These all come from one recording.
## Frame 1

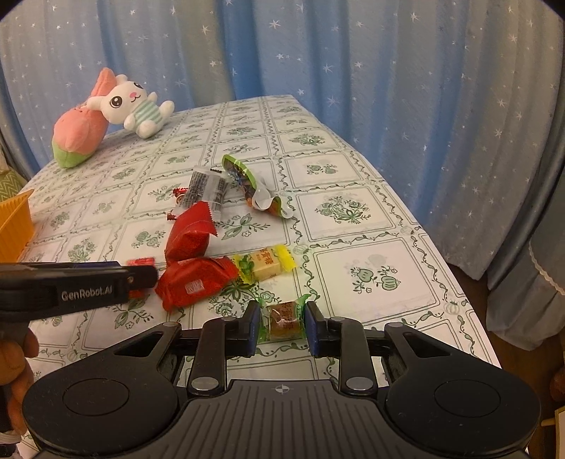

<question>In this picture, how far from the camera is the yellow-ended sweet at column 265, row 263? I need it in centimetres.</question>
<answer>Somewhere near 20.4 cm.</answer>
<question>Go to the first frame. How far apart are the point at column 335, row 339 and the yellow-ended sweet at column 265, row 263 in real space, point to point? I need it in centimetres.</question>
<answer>approx 11.8 cm</answer>
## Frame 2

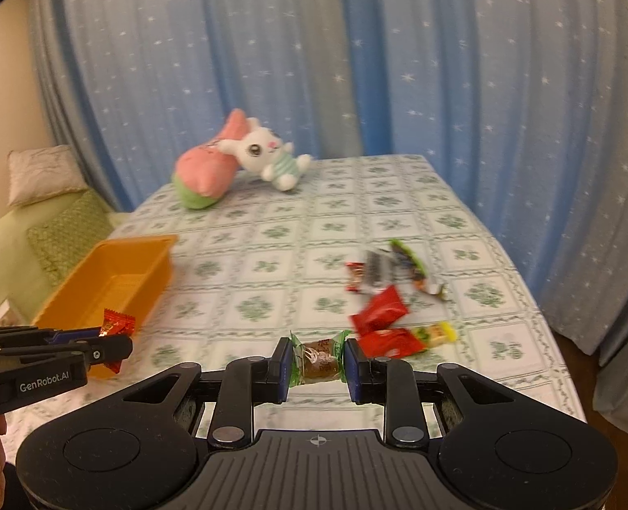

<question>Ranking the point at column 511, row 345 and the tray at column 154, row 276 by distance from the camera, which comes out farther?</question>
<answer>My answer is the tray at column 154, row 276.</answer>
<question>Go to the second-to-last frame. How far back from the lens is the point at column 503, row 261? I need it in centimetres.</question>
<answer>Around 85.8 cm.</answer>
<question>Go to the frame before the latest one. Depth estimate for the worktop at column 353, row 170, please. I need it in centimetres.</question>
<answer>Looks like 31.6 cm.</answer>
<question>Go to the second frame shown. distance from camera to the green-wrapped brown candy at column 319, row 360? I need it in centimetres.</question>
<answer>Its depth is about 12.8 cm.</answer>
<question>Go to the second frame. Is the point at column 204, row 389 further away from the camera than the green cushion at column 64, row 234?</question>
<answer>nope</answer>
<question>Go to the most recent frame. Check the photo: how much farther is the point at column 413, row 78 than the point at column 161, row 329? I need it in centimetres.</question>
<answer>About 31.4 cm further away.</answer>
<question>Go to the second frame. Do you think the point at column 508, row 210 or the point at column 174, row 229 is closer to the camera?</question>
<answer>The point at column 174, row 229, it seems.</answer>
